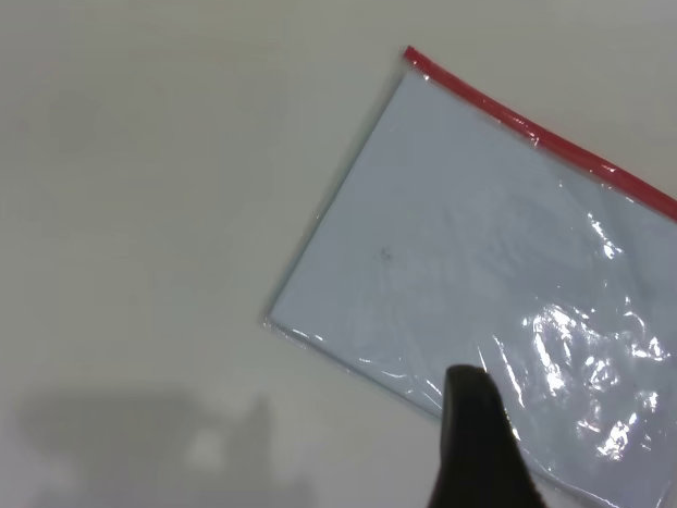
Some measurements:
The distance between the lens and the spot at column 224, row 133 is 0.456 m.
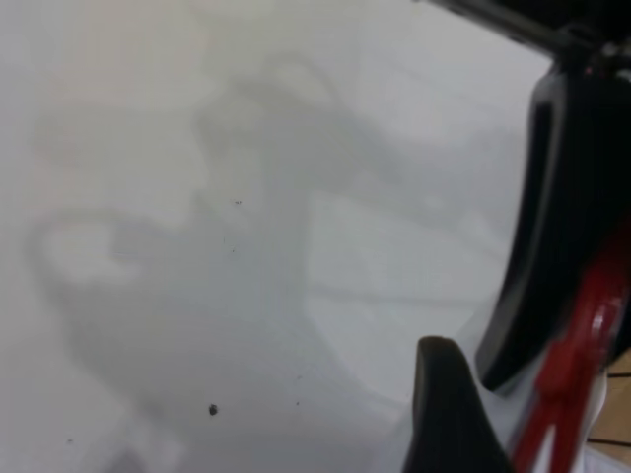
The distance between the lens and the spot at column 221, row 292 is 0.296 m.
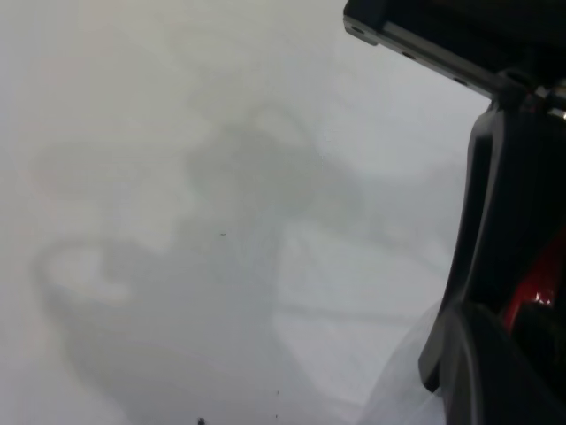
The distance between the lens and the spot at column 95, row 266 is 0.280 m.
